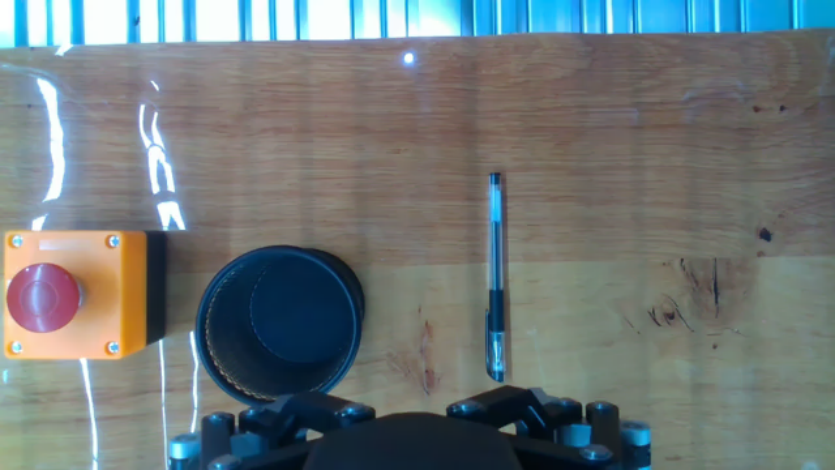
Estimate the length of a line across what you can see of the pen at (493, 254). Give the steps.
Physical span ~ 14.3 cm
Edge pixels: (492, 174), (496, 380)
Apparent span = sqrt((496 - 492)**2 + (380 - 174)**2) = 206 px
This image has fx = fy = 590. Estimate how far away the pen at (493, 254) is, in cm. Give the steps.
Depth = focal length * physical span / apparent span = 590 * 14.3 / 206 = 41.0 cm
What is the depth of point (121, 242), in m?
0.348
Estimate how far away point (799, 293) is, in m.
0.415
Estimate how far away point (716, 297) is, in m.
0.414
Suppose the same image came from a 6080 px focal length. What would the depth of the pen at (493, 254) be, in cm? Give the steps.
Depth = focal length * physical span / apparent span = 6080 * 14.3 / 206 = 422.1 cm
